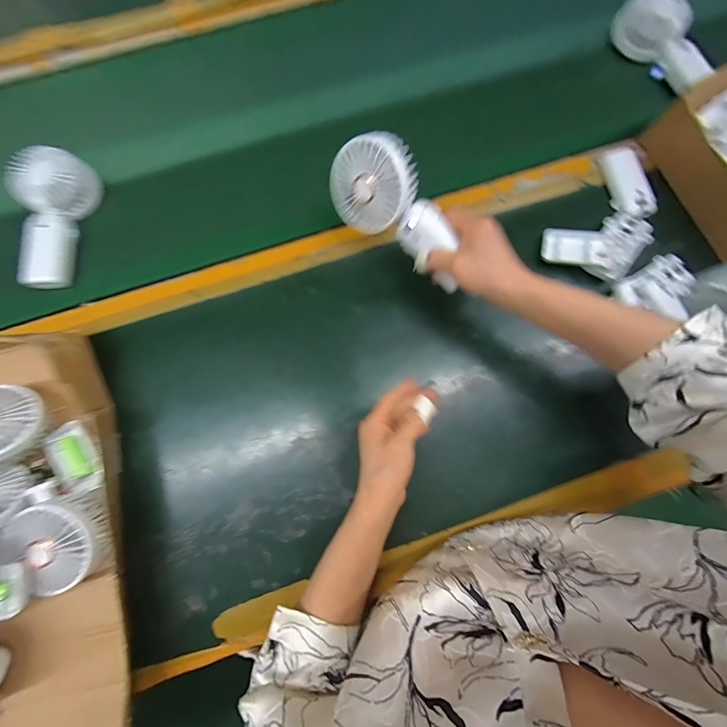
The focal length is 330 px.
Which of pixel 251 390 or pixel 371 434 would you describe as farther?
pixel 251 390

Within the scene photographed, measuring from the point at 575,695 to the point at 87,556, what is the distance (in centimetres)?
40.9

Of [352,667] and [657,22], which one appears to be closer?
[352,667]

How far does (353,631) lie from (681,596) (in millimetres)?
252

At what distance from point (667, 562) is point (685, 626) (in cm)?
5.9

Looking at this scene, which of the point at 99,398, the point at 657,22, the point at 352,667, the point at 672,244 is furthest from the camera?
the point at 657,22

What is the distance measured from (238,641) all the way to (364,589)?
0.16 m

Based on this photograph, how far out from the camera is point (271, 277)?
41.3 cm

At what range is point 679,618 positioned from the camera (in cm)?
18.4

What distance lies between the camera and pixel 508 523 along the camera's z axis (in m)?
0.33

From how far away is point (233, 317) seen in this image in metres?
0.40

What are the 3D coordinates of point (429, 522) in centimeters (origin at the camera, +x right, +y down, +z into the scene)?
(7.7, 18.7, 38.5)

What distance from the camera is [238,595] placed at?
0.35 m

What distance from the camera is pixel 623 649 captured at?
196mm

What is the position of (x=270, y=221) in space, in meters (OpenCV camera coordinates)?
(-0.190, -0.289, 0.669)

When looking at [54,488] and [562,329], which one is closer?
[562,329]

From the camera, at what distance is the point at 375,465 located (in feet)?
0.98

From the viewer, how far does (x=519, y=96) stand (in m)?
0.70

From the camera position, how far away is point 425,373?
402 millimetres

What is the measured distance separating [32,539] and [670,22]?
104.8 cm

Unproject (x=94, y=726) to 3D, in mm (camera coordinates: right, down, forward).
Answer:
(-274, 369, 333)

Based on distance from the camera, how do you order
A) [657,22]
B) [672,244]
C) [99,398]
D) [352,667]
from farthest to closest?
[657,22], [672,244], [99,398], [352,667]

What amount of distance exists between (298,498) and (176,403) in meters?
0.18
